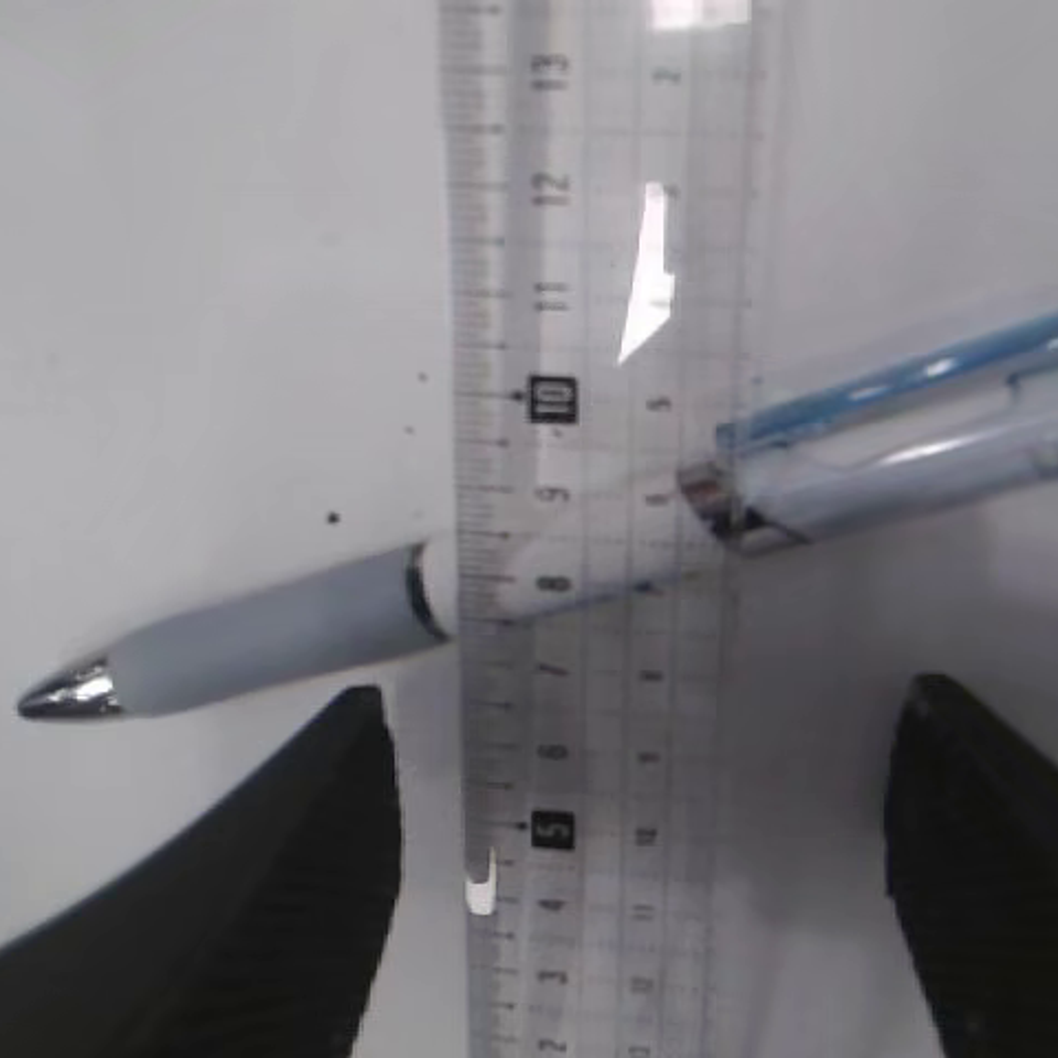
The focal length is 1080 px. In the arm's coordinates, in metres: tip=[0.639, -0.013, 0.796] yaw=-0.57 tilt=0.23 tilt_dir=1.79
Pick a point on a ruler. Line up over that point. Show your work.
Ruler: at (598, 115)
Going straight down, the gripper lands at: (645, 695)
Offset right in the image ≈ -0.006 m
Offset up in the image ≈ 0.064 m
Image right, in the arm's axes = (cos(yaw), sin(yaw)) = (cos(-0.57), sin(-0.57)) = (0.842, -0.540)
Image up, in the arm's axes = (-sin(yaw), cos(yaw)) = (0.540, 0.842)
Move = offset right × image right + offset up × image up = -0.006 × (0.842, -0.540) + 0.064 × (0.540, 0.842) = (0.030, 0.057) m
Goal = tip + move = (0.639, -0.013) + (0.030, 0.057) = (0.669, 0.044) m
Length of the move = √(0.030² + 0.057²) = 0.064 m
Lined up to begin with (within 0.02 m)? 0.064 ≥ 0.02, so no
